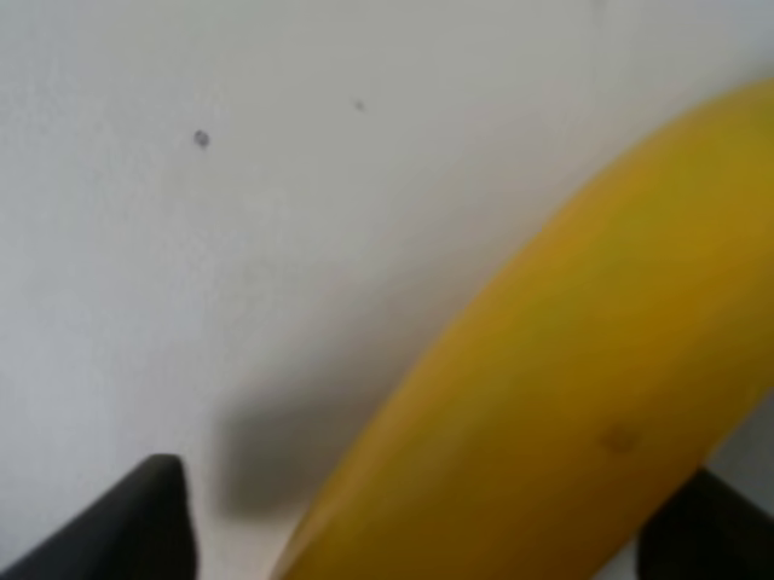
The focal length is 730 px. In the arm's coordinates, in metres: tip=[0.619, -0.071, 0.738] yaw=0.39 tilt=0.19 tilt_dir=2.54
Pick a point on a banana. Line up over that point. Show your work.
Banana: pixel (544, 400)
Spot straight below the gripper: (404, 474)
Gap right in the image ≈ 0.020 m
Gap up in the image ≈ 0.019 m
Image right, in the arm's axes = (cos(yaw), sin(yaw)) = (cos(0.39), sin(0.39)) = (0.925, 0.380)
Image up, in the arm's axes = (-sin(yaw), cos(yaw)) = (-0.380, 0.925)
Move = gap right × image right + gap up × image up = 0.020 × (0.925, 0.380) + 0.019 × (-0.380, 0.925) = (0.011, 0.025) m
Goal = tip + move = (0.619, -0.071) + (0.011, 0.025) = (0.630, -0.046) m
Distance to move = √(0.011² + 0.025²) = 0.027 m
Lined up to begin with (within 0.02 m)? 0.027 ≥ 0.02, so no
